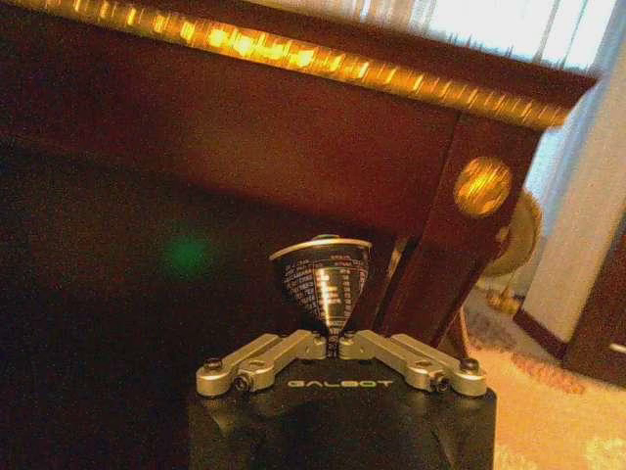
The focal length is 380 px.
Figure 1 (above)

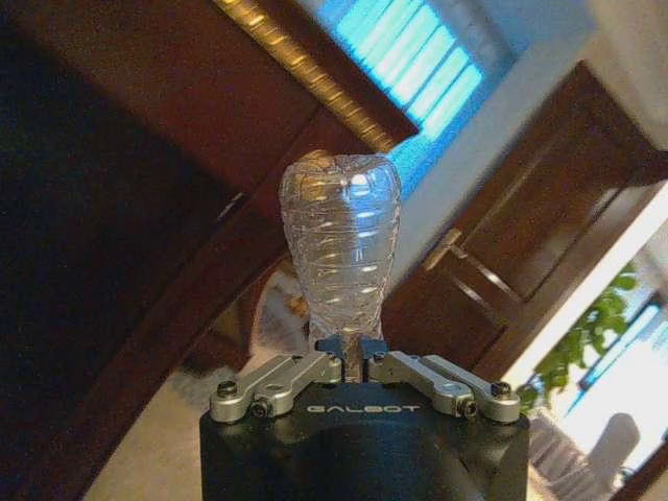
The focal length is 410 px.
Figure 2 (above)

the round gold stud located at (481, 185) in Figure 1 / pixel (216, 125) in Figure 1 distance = 22.9 cm
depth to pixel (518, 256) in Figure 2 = 208.8 cm
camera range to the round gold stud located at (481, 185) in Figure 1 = 31.8 cm
